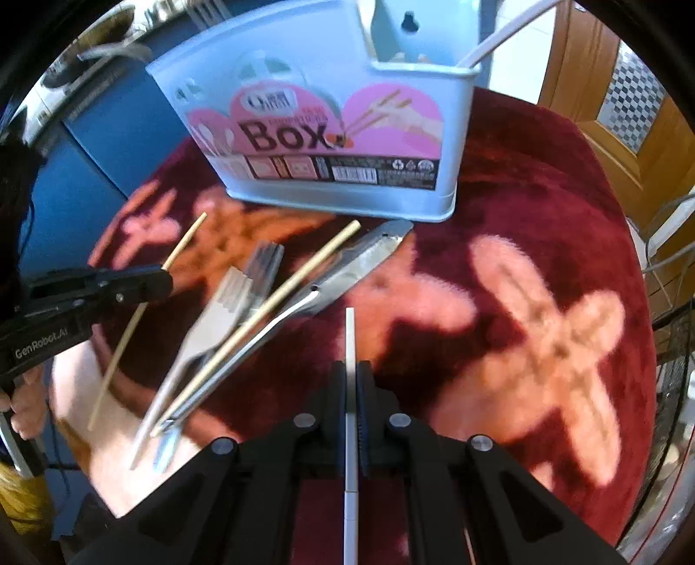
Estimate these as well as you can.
Tell me how far into the scene the point at (464, 417) sits, measured from the camera. Roughly is fine.

11 cm

Tell me how far into the scene the point at (528, 356) sits, measured from the camera. Roughly is fine.

12 cm

Tell me how far into the scene the point at (525, 156) sits, measured from the camera. Roughly is fine.

18 cm

Tell me how far into the scene the point at (243, 450) sits, measured from the camera. Roughly is fine.

7 cm

